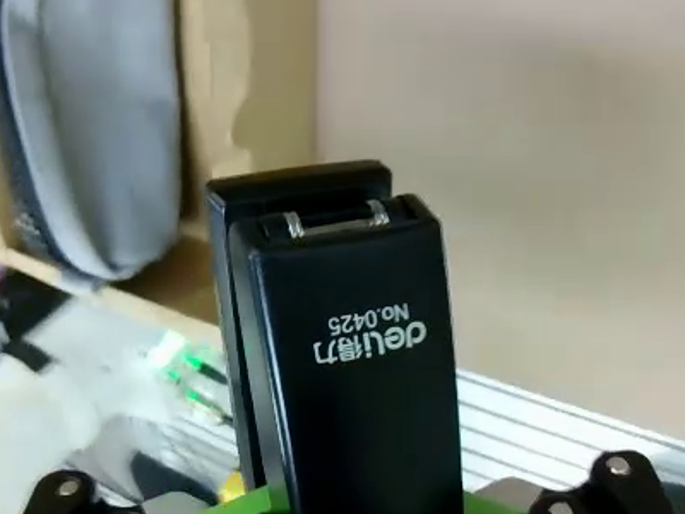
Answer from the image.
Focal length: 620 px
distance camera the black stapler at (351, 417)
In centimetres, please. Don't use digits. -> Nine centimetres.
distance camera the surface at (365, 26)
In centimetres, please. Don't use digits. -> Twenty-eight centimetres.
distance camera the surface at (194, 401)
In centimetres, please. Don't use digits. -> Sixty-five centimetres.
